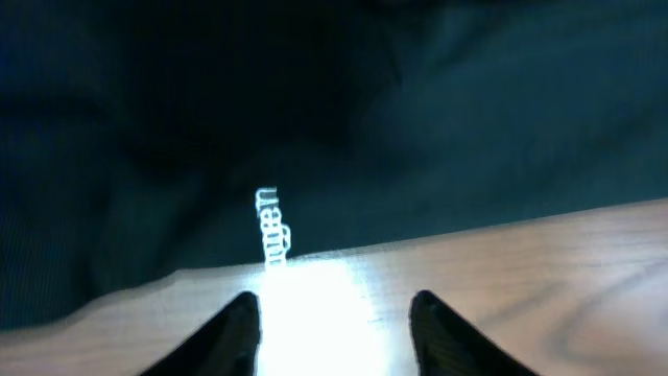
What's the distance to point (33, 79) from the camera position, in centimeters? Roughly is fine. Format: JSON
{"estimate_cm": 11}
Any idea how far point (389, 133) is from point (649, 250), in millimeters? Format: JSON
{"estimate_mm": 199}
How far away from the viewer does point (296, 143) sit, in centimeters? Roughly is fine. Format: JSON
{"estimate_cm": 14}
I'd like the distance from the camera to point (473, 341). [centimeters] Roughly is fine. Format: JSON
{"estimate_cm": 7}
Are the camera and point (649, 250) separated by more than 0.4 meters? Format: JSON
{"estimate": false}
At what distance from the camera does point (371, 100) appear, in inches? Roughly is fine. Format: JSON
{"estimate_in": 6}
